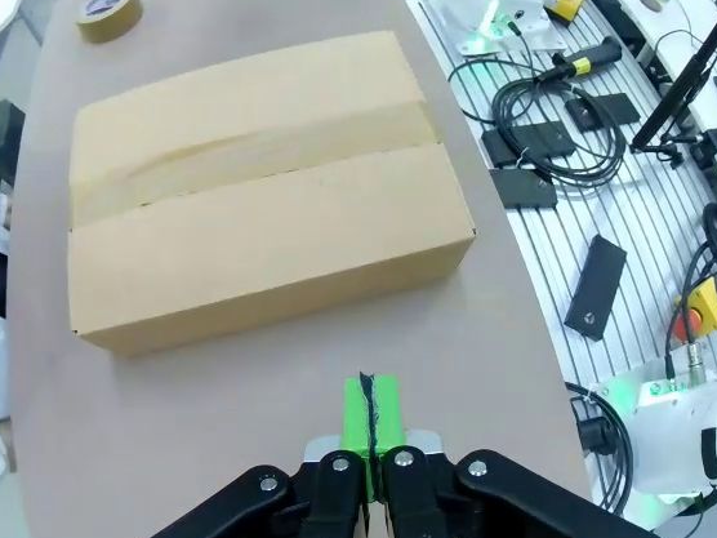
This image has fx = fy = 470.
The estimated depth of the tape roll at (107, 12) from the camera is 0.55 meters.
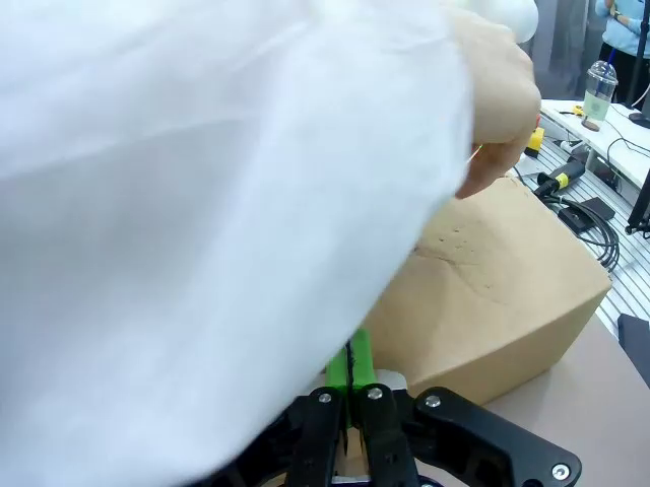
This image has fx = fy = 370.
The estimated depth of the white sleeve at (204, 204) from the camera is 0.07 meters.
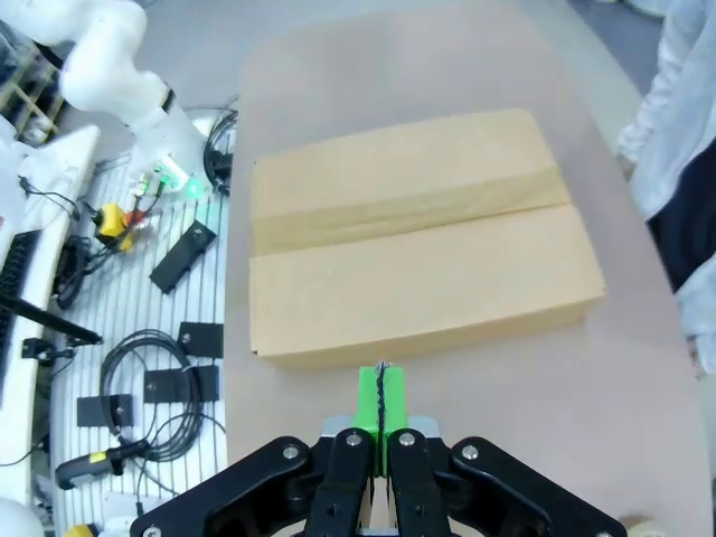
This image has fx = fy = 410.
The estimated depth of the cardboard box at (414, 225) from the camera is 0.40 meters.
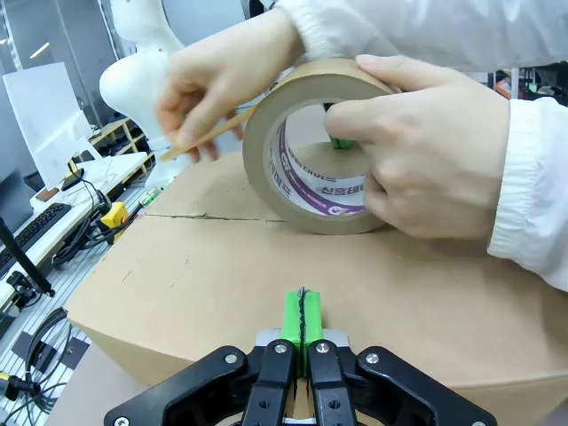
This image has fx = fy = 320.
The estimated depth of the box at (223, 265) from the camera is 0.21 meters.
